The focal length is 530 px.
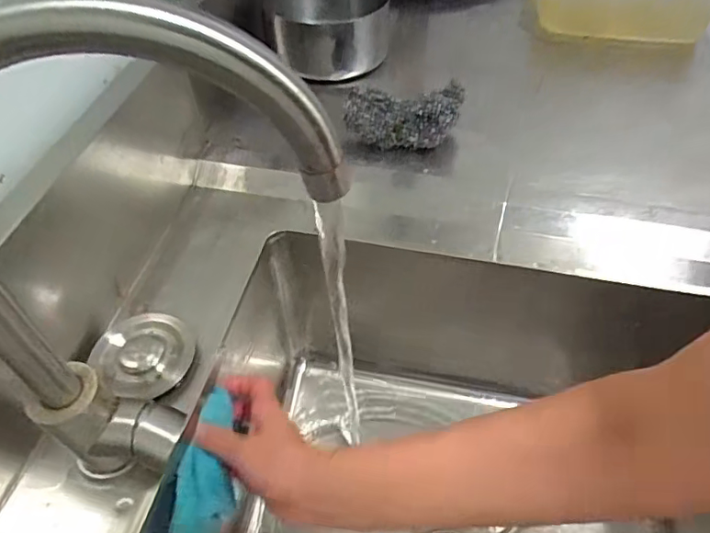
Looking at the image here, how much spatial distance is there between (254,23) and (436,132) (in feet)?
1.04

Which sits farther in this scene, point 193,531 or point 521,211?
point 521,211

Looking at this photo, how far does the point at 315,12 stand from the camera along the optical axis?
2.791 ft

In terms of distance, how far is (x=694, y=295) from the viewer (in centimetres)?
50.9

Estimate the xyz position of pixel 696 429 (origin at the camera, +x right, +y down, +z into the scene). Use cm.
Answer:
(20.2, 9.7, 30.2)

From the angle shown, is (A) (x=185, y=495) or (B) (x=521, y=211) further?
(B) (x=521, y=211)

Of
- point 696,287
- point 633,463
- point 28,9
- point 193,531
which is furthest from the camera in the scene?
point 696,287

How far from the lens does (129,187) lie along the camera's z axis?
59.0 cm

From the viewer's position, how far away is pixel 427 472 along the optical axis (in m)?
0.36

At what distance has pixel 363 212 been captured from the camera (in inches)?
22.80

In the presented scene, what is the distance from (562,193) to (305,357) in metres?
0.41

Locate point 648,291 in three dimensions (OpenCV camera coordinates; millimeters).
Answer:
(297, 26, 519)

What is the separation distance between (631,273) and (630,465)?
267 mm

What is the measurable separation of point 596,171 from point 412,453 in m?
0.43

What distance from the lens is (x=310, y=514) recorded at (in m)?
0.39

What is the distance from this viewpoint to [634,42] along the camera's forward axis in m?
0.79

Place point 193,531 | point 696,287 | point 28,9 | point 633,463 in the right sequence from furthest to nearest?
point 696,287 > point 193,531 > point 633,463 > point 28,9

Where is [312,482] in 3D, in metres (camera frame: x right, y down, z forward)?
(-0.031, 0.160, 0.395)

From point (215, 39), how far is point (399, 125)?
0.46 meters

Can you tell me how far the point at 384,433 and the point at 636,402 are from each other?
44.5 centimetres

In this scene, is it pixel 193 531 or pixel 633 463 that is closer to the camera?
pixel 633 463

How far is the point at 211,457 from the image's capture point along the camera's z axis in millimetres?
434

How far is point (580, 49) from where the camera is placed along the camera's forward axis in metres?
0.80
